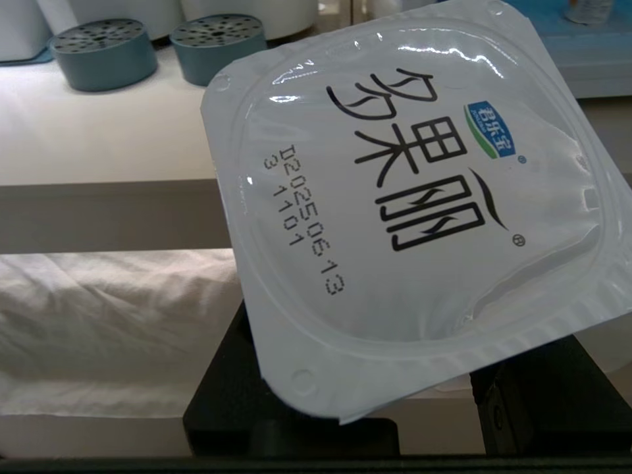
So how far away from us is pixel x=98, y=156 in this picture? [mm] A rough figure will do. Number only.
460
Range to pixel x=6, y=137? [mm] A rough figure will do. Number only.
504
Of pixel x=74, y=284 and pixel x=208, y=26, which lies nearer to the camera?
pixel x=208, y=26
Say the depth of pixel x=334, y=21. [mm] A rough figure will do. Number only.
677
